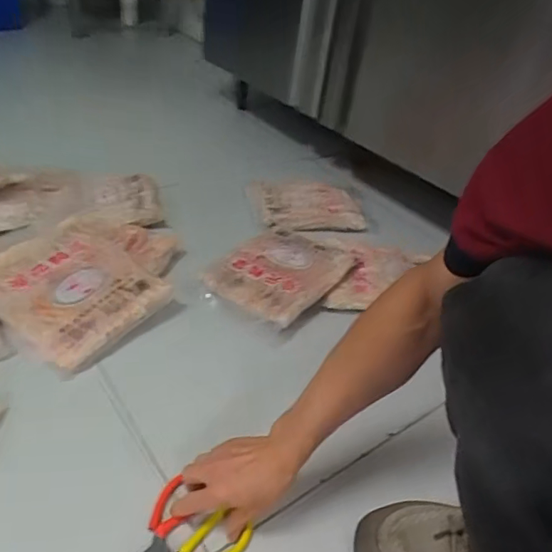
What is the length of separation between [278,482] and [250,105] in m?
1.517

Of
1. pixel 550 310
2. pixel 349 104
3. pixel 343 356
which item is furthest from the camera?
pixel 349 104

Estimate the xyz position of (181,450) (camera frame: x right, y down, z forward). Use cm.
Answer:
(-14.3, 26.6, 77.0)

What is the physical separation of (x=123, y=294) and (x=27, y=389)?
198 millimetres

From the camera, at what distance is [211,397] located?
0.805m

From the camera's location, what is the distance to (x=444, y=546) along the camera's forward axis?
0.538 meters

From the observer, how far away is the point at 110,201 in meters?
1.087

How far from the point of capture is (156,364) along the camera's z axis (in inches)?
31.43

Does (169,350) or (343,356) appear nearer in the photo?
(343,356)

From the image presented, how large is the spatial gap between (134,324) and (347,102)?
92.7 cm

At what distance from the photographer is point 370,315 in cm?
47.6

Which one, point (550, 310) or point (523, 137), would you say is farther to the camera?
point (523, 137)

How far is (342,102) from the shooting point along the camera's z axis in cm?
140.6

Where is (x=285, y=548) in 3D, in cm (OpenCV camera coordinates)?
(1.1, 31.2, 57.7)

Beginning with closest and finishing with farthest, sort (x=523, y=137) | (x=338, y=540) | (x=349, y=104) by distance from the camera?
(x=523, y=137) < (x=338, y=540) < (x=349, y=104)

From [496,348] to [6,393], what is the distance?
25.30 inches

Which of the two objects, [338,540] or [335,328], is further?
[335,328]

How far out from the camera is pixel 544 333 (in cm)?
25.4

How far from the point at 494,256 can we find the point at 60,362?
637 mm

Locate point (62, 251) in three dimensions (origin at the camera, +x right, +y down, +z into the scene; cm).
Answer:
(-36.3, -4.1, 85.7)

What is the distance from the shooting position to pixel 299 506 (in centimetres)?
62.0

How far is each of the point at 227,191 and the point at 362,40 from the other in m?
0.544

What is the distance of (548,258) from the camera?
27.6 cm
